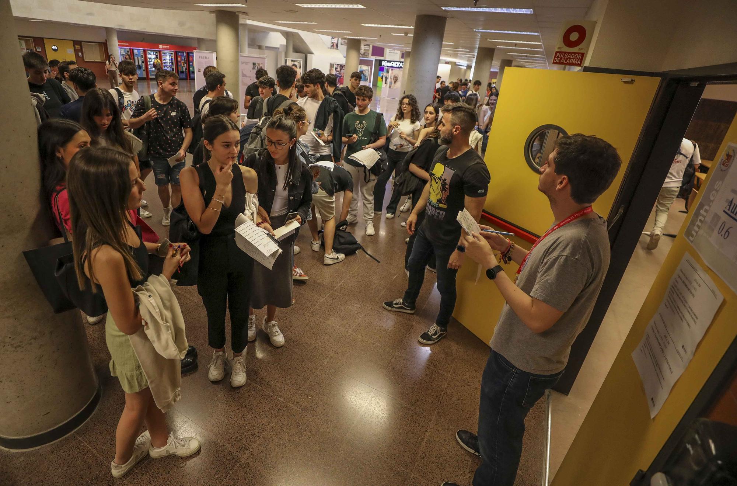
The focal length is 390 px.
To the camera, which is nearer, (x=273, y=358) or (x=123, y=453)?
(x=123, y=453)

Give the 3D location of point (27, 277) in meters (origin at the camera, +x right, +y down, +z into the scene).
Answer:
(-1.68, 0.17, 1.90)

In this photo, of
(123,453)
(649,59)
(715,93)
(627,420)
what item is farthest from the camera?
(715,93)

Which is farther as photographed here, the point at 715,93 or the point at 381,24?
the point at 381,24

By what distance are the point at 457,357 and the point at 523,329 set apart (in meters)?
1.67

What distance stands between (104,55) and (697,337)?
29.1 metres

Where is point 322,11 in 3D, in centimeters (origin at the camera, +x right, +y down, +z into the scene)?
(-117, -584, 976)

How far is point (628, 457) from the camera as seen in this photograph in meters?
1.23

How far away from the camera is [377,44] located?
21531 millimetres

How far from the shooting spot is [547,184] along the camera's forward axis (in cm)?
162

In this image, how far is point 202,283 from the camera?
7.76ft

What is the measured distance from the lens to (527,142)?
2.83 meters

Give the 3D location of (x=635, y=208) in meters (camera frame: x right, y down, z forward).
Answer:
(1.66, -0.21, 2.40)

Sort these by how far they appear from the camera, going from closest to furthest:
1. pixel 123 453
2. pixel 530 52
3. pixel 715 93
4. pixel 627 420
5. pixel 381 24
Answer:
1. pixel 627 420
2. pixel 123 453
3. pixel 715 93
4. pixel 381 24
5. pixel 530 52

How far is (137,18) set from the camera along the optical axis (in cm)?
1839

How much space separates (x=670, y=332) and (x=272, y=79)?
18.7ft

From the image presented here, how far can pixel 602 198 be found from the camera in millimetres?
2416

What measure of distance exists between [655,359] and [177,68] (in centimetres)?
3077

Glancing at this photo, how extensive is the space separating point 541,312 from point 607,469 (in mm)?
579

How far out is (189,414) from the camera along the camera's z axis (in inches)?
97.7

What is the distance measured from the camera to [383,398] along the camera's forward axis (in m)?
2.77

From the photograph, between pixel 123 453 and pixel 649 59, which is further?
pixel 649 59

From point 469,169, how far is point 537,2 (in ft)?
13.9
